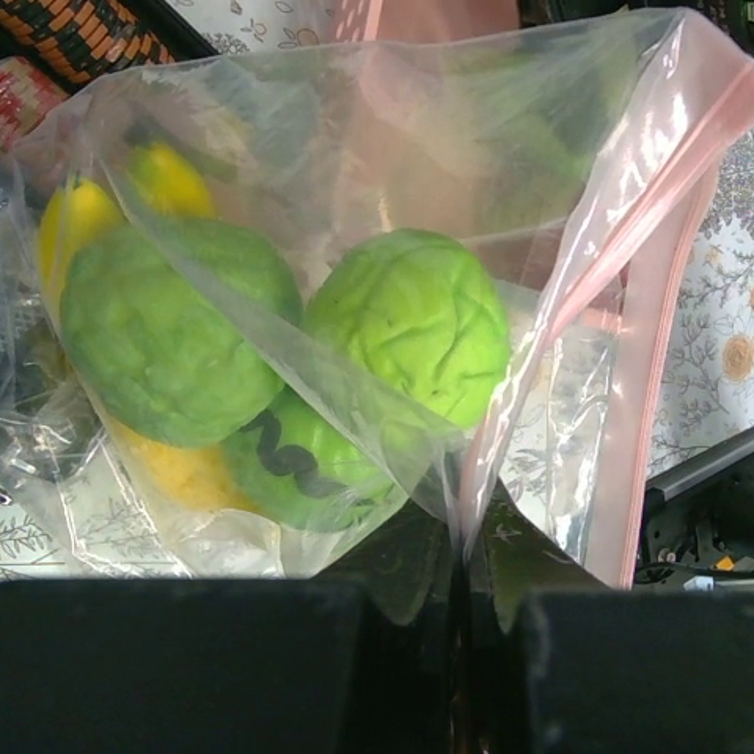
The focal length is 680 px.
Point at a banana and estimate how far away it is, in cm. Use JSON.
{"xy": [172, 184], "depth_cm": 20.2}
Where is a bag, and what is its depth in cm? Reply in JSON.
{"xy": [329, 231], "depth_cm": 20.6}
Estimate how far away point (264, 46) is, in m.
0.338
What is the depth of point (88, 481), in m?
0.309
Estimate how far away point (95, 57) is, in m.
0.266
